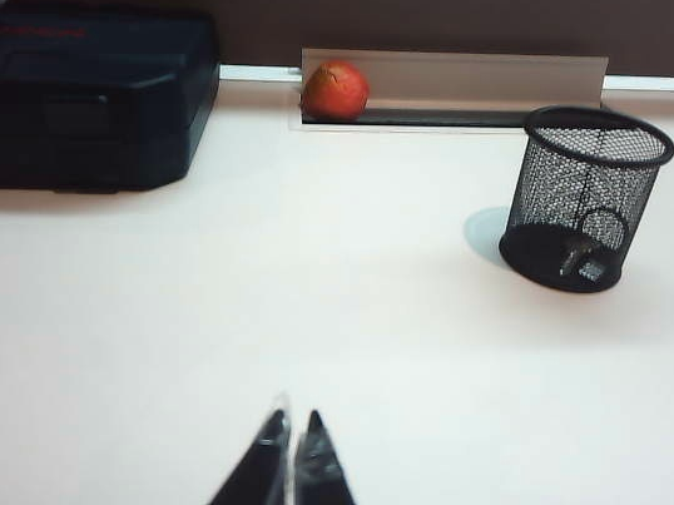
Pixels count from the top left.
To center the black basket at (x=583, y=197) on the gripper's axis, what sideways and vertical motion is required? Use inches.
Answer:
right: 5.9 inches; down: 3.4 inches
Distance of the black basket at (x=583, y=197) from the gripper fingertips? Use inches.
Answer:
11.8 inches
